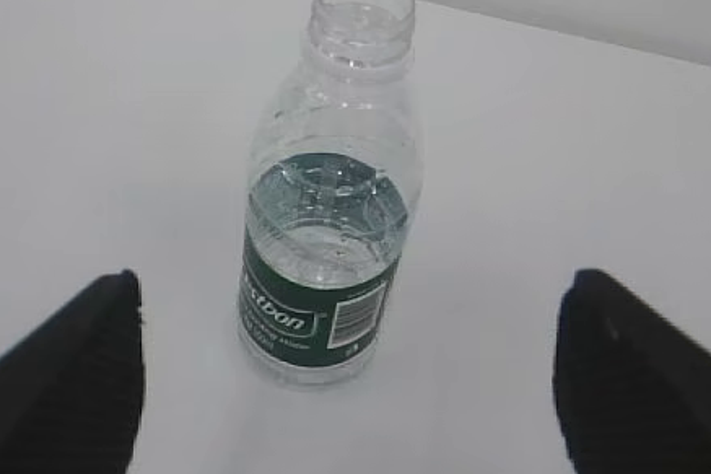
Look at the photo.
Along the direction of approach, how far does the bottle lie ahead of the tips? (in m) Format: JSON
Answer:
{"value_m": 0.124}
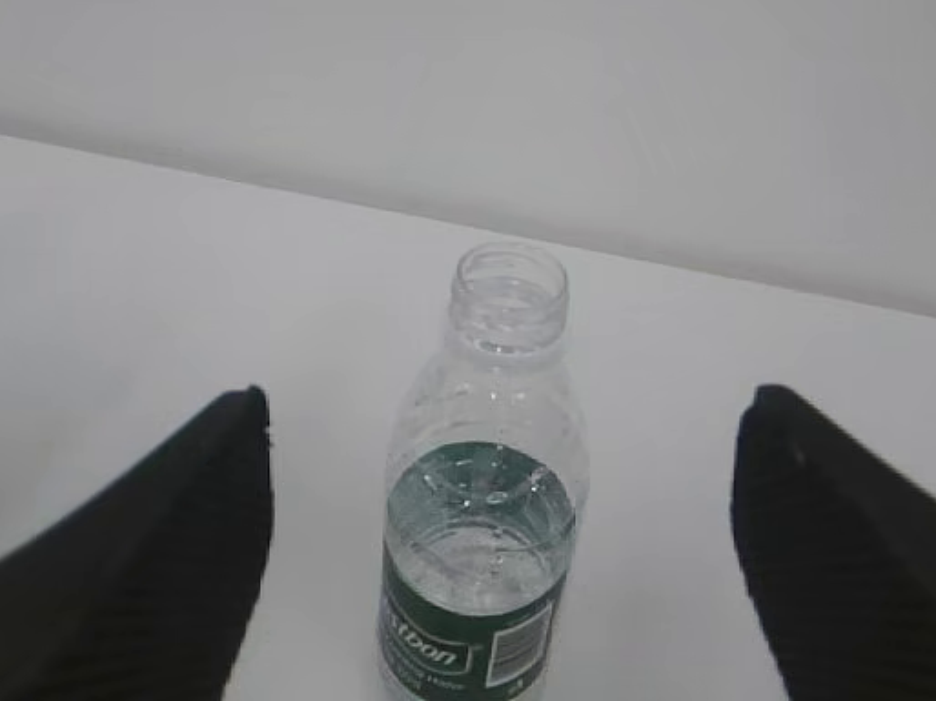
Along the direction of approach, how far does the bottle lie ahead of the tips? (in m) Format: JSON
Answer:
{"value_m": 0.093}
